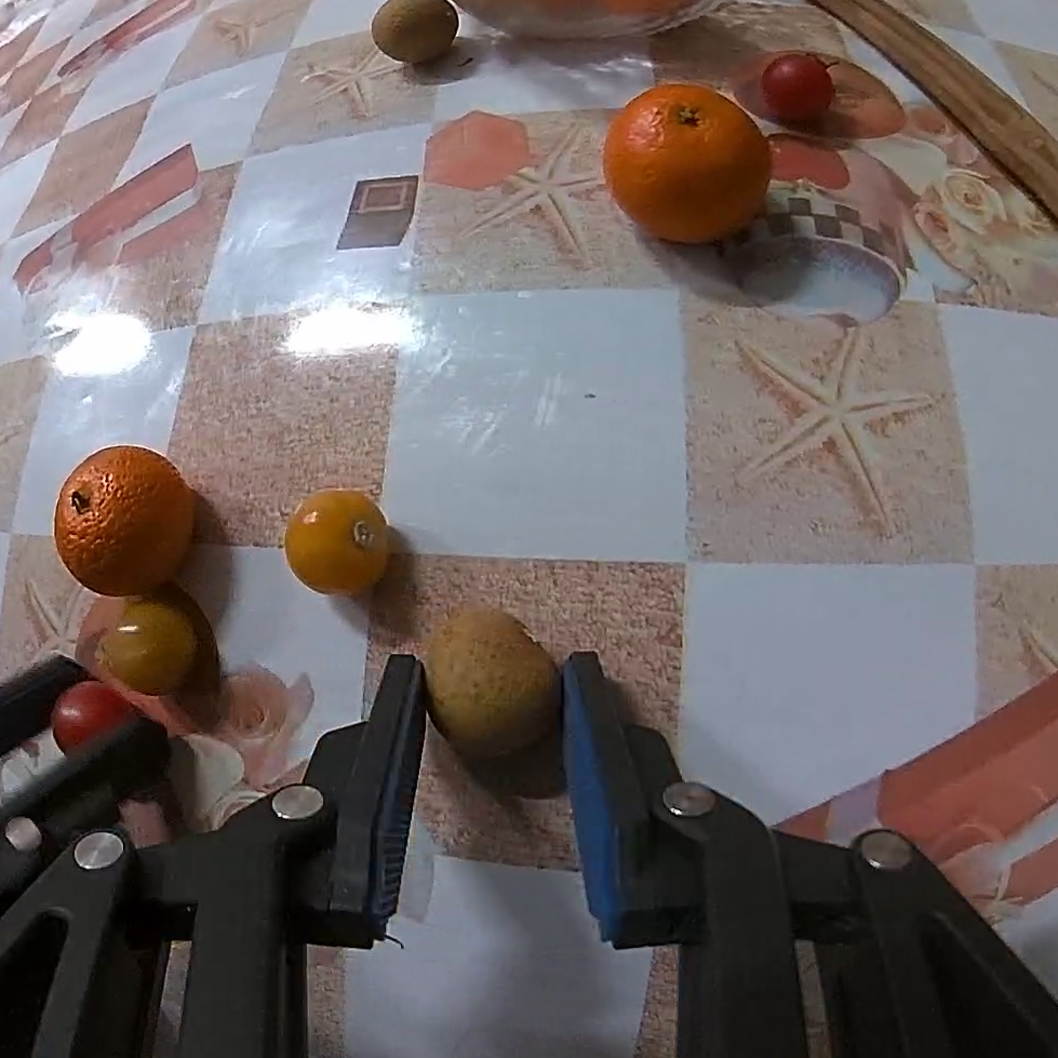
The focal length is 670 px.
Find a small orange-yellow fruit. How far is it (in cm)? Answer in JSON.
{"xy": [338, 543], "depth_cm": 12.7}
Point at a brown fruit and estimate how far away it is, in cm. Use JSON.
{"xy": [414, 27], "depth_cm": 16.5}
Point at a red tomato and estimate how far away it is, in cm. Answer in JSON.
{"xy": [798, 86], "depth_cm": 13.5}
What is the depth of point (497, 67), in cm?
17.4
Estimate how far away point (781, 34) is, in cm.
15.6
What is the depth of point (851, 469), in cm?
12.5
